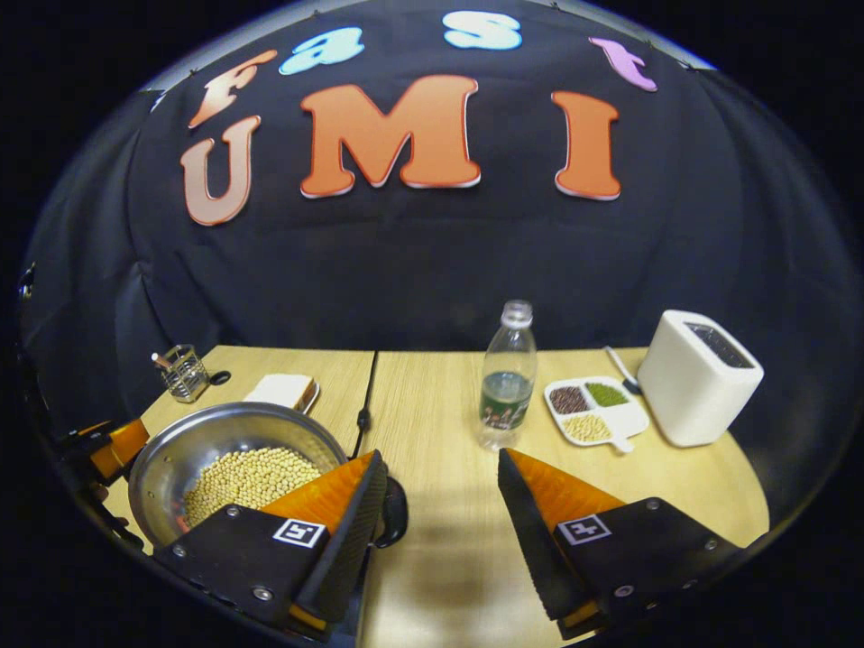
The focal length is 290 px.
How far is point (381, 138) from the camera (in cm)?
38.9
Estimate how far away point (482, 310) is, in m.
0.61
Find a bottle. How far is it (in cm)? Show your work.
Position in the image: (510, 357)
Opposite edges: (483, 372), (534, 377)
Size in pixels = sqrt((534 - 483)**2 + (377 - 372)**2) = 51 px
Actual size ~ 5.6 cm
Distance from the camera = focal length * actual size / size in pixels = 290 * 5.6 / 51 = 31.8 cm
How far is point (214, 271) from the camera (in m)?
0.48
